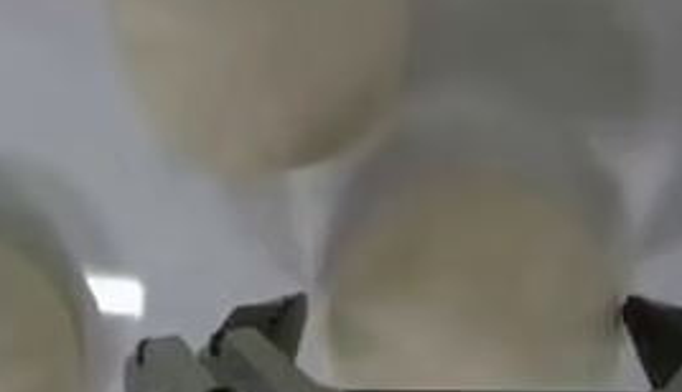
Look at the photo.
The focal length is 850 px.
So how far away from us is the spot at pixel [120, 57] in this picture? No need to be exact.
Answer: About 9 in.
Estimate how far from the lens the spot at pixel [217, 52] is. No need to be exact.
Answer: About 9 in.
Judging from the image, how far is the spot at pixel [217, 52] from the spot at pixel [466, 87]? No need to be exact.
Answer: About 3 in.
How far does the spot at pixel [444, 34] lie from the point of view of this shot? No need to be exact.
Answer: About 9 in.
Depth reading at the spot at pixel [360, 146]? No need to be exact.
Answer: About 9 in.
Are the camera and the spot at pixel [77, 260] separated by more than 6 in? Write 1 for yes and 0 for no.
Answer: 1
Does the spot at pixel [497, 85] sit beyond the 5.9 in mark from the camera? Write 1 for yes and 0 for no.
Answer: 1
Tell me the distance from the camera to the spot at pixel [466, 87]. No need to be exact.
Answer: About 9 in.
